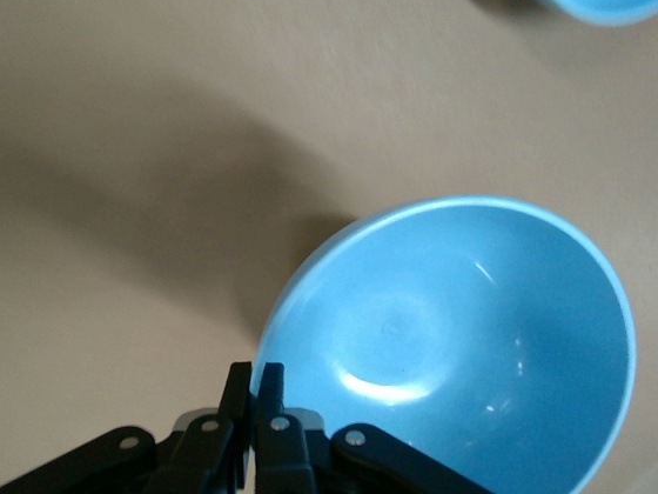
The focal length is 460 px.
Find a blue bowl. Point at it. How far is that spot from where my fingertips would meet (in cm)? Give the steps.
Where the fingertips would meet: at (257, 389), depth ≈ 16.4 cm
Blue bowl: at (461, 324), depth ≈ 19.4 cm
Forward = object depth − fingertip depth = 19.4 − 16.4 = 3.0 cm
Right of the fingertips ≈ 8.5 cm
Down from the fingertips ≈ -1.6 cm
Distance = √(forward² + right² + down²) = √(3.0² + 8.5² + (-1.6)²) = 9.2 cm
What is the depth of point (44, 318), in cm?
31.5
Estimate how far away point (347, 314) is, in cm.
19.2
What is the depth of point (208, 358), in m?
0.349
